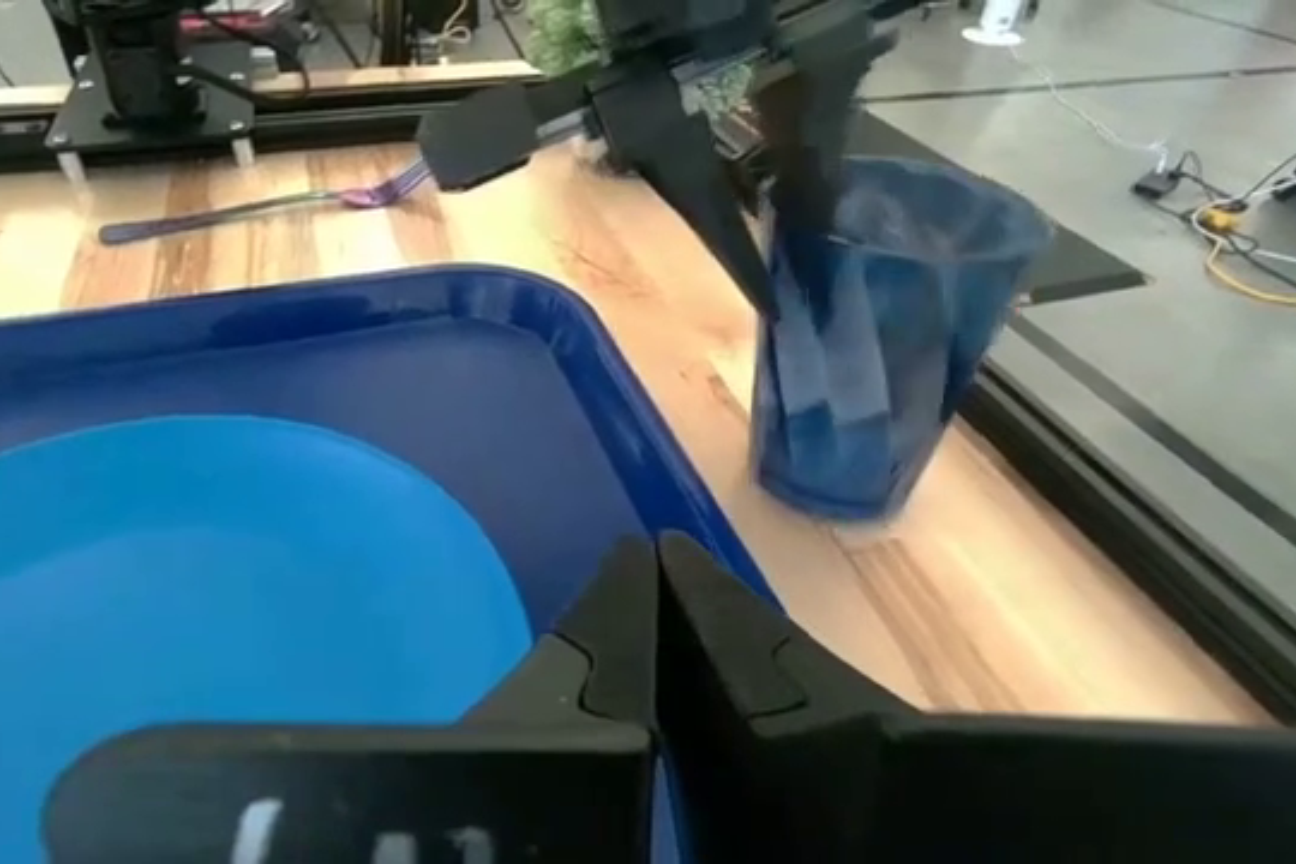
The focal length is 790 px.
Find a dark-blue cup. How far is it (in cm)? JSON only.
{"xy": [898, 286], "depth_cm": 23.9}
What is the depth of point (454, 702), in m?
0.223
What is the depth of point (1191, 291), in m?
2.028
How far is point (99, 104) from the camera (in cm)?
51.5
